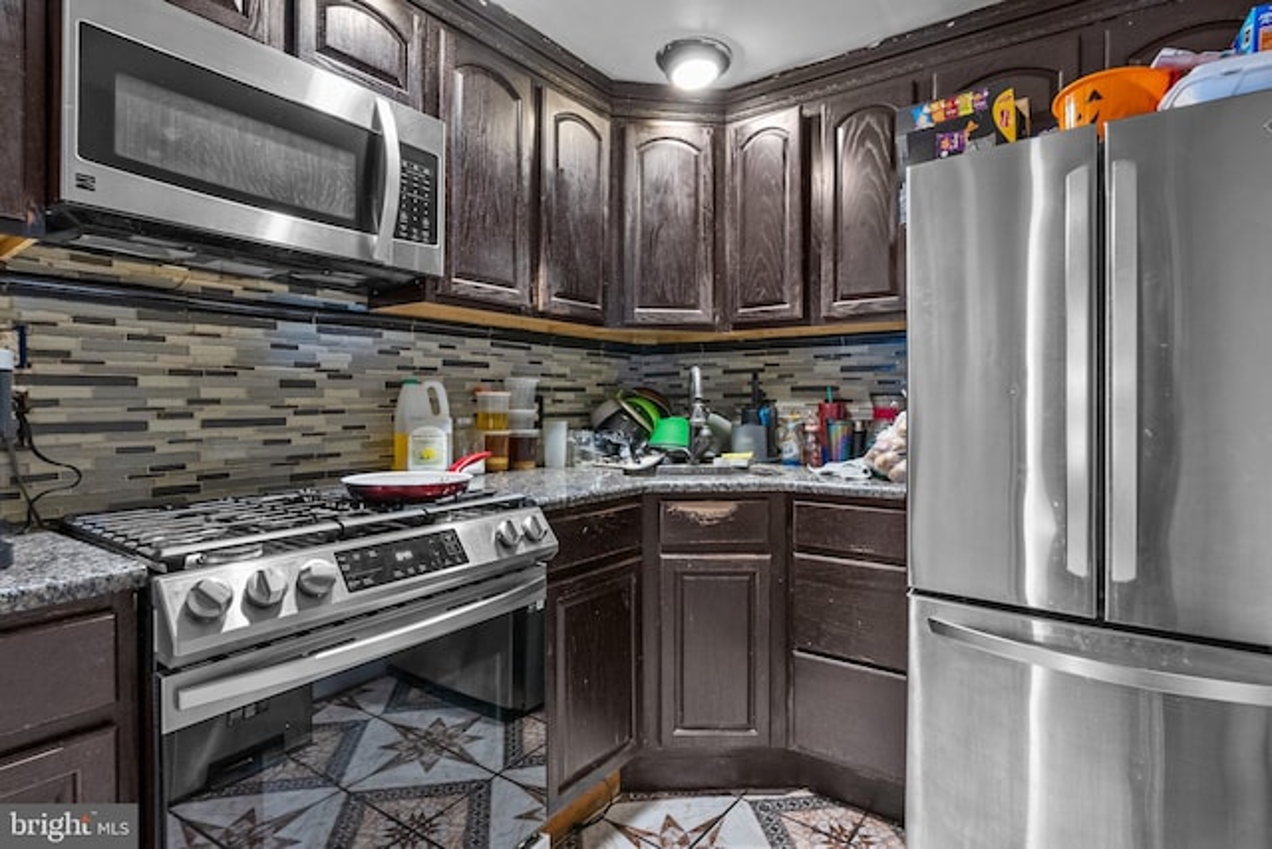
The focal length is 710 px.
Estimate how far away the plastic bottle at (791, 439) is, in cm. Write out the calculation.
Edges: (791, 419), (791, 465)
Real span ≈ 16.4 cm
Span in the image = 465 − 419 = 46 px
Depth = focal length × real span / span in the image = 710 × 16.4 / 46 = 253.1 cm
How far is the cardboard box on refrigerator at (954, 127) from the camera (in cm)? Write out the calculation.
Edges: (895, 140), (1029, 107)
Real span ≈ 39.7 cm
Span in the image = √((1029 − 895)² + (140 − 107)²) = 138 px
Depth = focal length × real span / span in the image = 710 × 39.7 / 138 = 204.3 cm
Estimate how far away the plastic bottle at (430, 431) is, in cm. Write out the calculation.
Edges: (430, 380), (429, 472)
Real span ≈ 25.4 cm
Span in the image = √((430 − 429)² + (472 − 380)²) = 92 px
Depth = focal length × real span / span in the image = 710 × 25.4 / 92 = 196.0 cm
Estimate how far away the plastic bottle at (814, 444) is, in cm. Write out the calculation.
Edges: (812, 413), (814, 468)
Real span ≈ 18.9 cm
Span in the image = √((814 − 812)² + (468 − 413)²) = 55 px
Depth = focal length × real span / span in the image = 710 × 18.9 / 55 = 244.0 cm
